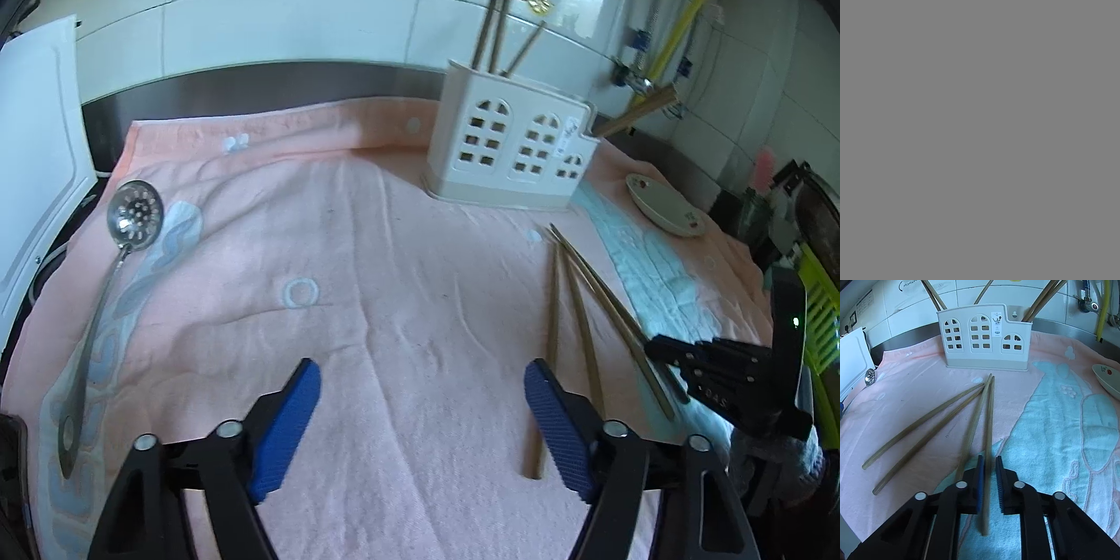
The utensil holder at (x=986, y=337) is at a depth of 22.2 centimeters.
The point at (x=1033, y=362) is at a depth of 29.3 centimeters.
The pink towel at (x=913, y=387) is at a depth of 24.9 centimeters.
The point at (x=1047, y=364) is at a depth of 28.7 centimeters.
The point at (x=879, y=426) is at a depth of 18.1 centimeters.
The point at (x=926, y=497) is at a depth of 6.3 centimeters.
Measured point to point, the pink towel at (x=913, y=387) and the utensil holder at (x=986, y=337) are 17.9 centimeters apart.
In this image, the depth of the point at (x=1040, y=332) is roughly 28.5 centimeters.
